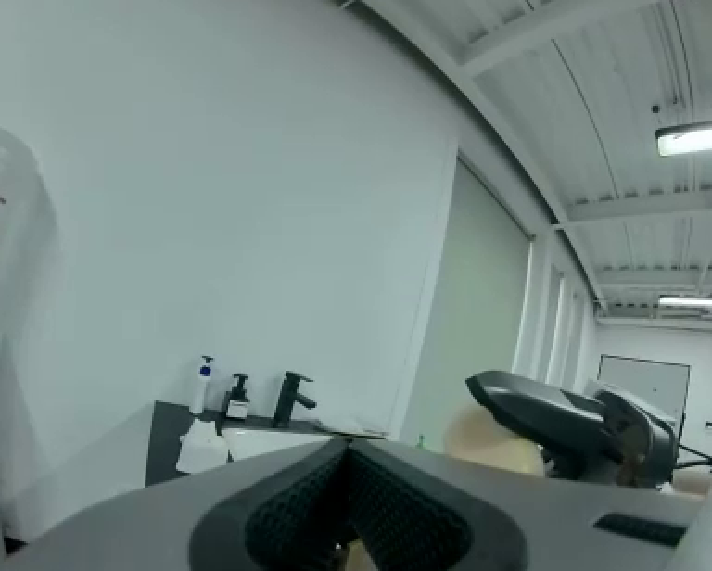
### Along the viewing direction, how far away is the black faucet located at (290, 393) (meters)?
0.862

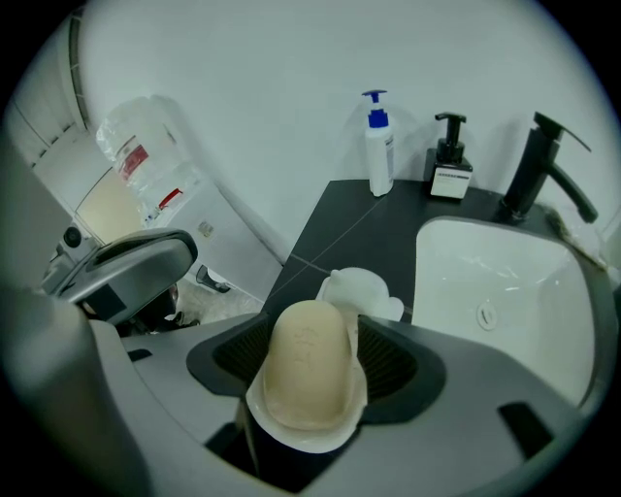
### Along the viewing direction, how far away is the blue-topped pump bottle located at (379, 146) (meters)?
0.184

